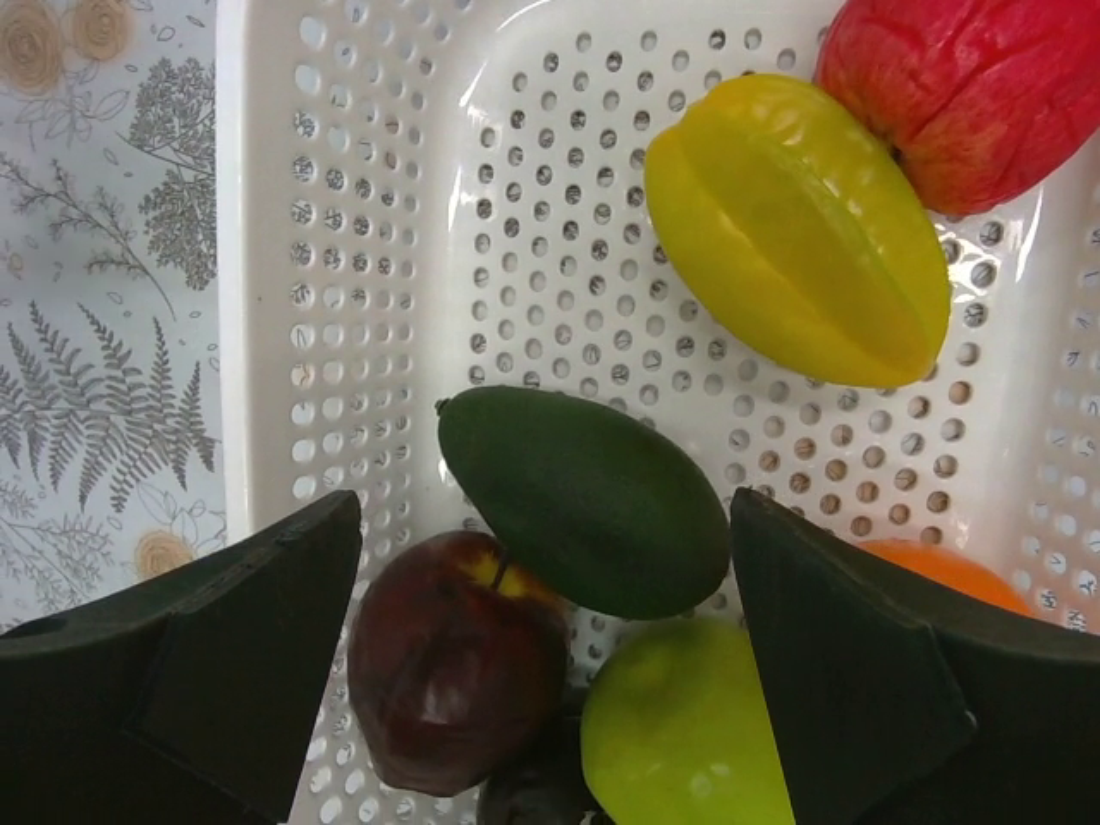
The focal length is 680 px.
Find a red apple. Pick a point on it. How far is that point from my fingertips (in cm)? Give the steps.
Where the fingertips would meet: at (544, 507), depth ≈ 14.9 cm
Red apple: at (459, 645), depth ≈ 19.8 cm
Forward = object depth − fingertip depth = 19.8 − 14.9 = 4.9 cm
Right of the fingertips ≈ -2.5 cm
Down from the fingertips ≈ 4.7 cm
Straight-line distance = √(forward² + right² + down²) = √(4.9² + (-2.5)² + 4.7²) = 7.2 cm
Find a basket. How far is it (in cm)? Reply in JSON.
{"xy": [433, 227], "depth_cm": 23.9}
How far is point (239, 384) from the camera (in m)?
0.180
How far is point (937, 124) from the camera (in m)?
0.146
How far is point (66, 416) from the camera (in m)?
0.319
